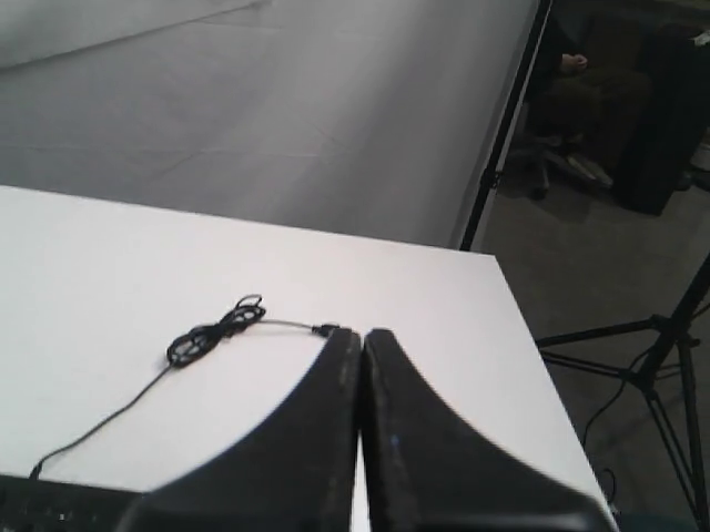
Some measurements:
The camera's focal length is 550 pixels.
EE-frame delta to the keyboard at (x=33, y=504) (mm; count right and down and forward as positive) = -178, 169, 137
